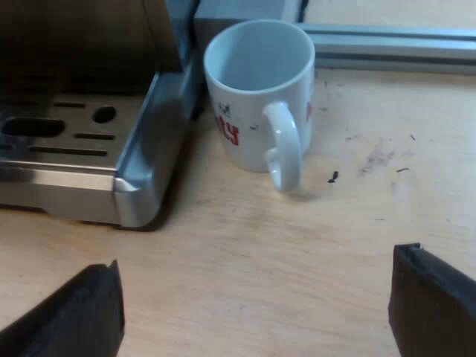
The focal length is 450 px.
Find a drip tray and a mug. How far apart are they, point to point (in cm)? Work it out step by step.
Drip tray: pixel (74, 134), depth ~ 36.4 cm
Mug: pixel (256, 97), depth ~ 31.7 cm
Difference across the image ~ 14.5 cm
Depth difference = 36.4 - 31.7 = 4.7 cm
Total distance = sqrt(difference across the image**2 + depth difference**2) = sqrt(14.5**2 + 4.7**2) = 15.2 cm
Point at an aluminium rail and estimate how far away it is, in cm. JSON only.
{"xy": [387, 44], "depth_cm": 42.4}
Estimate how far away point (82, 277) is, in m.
0.092
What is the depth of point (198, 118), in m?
0.437
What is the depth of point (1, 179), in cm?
35.6
